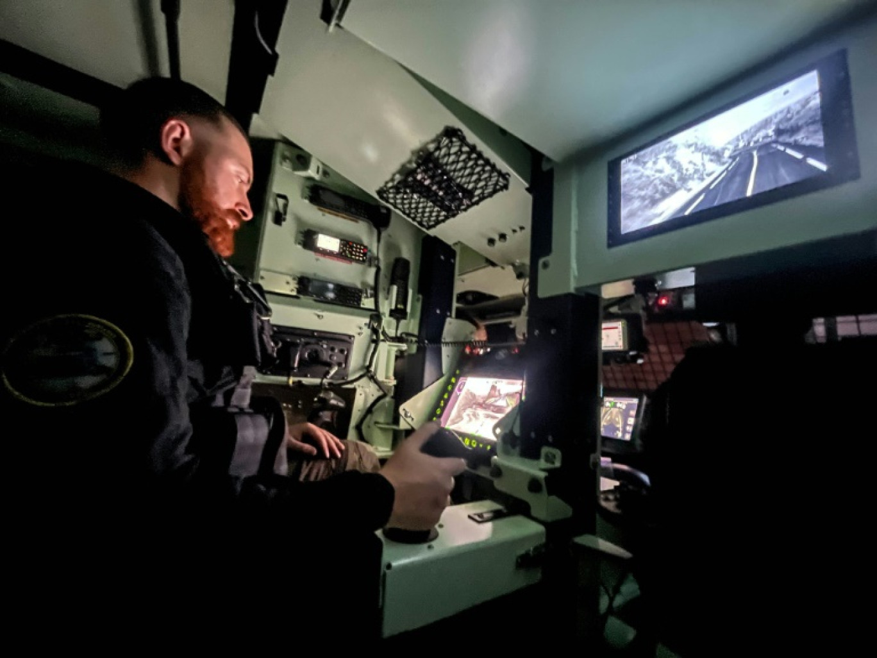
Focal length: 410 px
(1) How much distance separates the camera from the black mesh storage net at pixel column 442, row 181, in millimetres? Just the number.
Solution: 1002
(2) I'm wondering how far the wide display screen at pixel column 739, row 156 is from the control grip at pixel column 445, row 445. (Unit: millimetres) Just the number.
Solution: 594
(3) Checking: how far is the black screen bezel at pixel column 834, row 154 from my camera right now, in millimetres? Just the number.
Solution: 514
